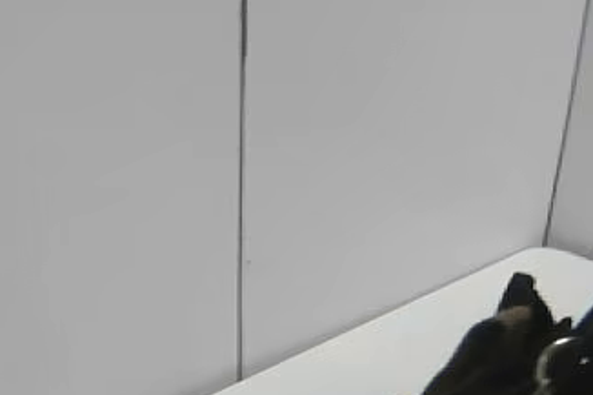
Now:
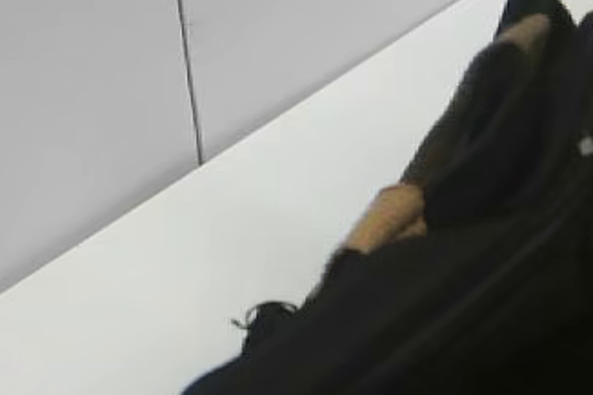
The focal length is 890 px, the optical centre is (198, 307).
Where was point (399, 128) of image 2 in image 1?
[415, 371]
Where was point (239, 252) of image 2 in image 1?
out of view
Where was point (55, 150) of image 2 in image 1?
[121, 351]
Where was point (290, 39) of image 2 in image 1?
[327, 284]
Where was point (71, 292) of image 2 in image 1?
out of view
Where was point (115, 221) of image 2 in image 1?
out of view
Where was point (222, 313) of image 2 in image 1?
out of view
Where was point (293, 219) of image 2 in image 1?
out of view
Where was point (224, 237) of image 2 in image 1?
out of view
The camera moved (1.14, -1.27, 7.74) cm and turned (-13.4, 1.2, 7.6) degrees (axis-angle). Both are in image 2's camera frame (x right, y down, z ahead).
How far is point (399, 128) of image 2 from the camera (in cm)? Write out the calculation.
In image 1: (415, 371)
Lens distortion: small
With the camera's turn undone = (415, 371) rotated by (13.4, -1.2, -7.6) degrees = (391, 134)
Disparity in x = 391 − 399 = -8 px, too small to triangulate
Estimated depth ≈ 57.0 cm
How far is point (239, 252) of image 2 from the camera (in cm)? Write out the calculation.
In image 1: out of view, so can't triangulate
Estimated depth ≈ 50.3 cm
